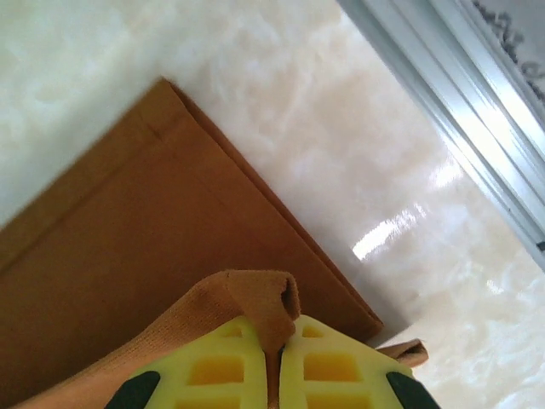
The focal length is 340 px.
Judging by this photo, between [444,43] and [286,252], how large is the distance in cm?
13.5

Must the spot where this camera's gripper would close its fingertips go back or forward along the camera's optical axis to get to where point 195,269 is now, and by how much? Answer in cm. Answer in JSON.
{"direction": "forward", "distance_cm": 8.7}

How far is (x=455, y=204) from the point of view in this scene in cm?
18.0

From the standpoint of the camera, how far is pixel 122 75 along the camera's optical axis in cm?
15.3

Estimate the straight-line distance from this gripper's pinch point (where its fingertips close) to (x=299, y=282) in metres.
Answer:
0.093

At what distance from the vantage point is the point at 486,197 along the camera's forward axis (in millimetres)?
189

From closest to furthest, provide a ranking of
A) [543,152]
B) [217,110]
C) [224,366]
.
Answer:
[224,366] → [217,110] → [543,152]

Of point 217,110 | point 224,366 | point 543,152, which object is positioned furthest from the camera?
point 543,152

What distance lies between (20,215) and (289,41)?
0.522ft

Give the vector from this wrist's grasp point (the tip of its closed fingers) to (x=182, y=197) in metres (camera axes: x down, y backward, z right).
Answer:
(-0.041, -0.076, -0.046)

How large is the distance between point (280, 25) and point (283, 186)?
74mm

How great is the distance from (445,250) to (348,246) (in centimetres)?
5.6

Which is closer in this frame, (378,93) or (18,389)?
(378,93)

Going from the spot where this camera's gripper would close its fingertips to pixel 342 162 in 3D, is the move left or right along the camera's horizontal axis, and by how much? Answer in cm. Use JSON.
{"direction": "right", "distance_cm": 3.5}

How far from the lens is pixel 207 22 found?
14.8 cm

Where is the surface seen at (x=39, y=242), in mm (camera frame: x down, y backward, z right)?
(18, -172, -121)

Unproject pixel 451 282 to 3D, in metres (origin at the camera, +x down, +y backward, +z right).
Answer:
(0.044, -0.195, 0.105)

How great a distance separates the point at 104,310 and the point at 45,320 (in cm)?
3.4

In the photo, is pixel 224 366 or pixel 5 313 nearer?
pixel 224 366

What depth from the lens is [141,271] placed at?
179 mm

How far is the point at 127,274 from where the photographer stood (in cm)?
17.9

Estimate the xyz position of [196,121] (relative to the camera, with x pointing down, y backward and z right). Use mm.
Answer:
(-41, -160, -37)

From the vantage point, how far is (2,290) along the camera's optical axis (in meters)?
0.179

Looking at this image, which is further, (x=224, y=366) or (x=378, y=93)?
(x=378, y=93)

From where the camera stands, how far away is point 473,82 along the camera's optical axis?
0.176 metres

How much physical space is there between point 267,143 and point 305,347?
112 mm

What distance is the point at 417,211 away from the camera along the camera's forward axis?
0.180 meters
